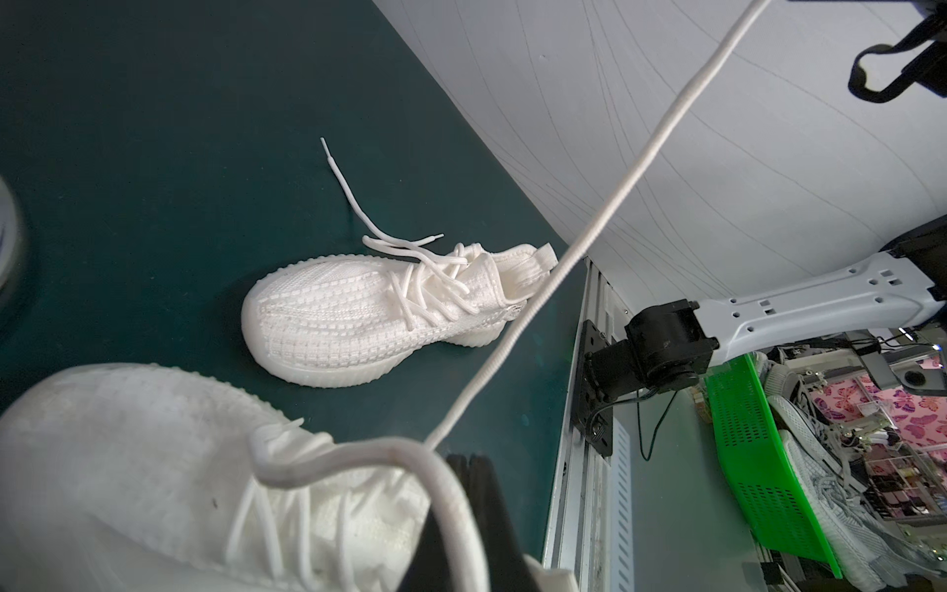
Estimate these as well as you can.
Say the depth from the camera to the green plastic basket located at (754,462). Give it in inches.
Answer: Roughly 23.4 in
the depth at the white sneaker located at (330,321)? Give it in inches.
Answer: Roughly 8.3 in
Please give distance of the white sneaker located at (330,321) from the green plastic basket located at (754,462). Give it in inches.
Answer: Roughly 30.1 in
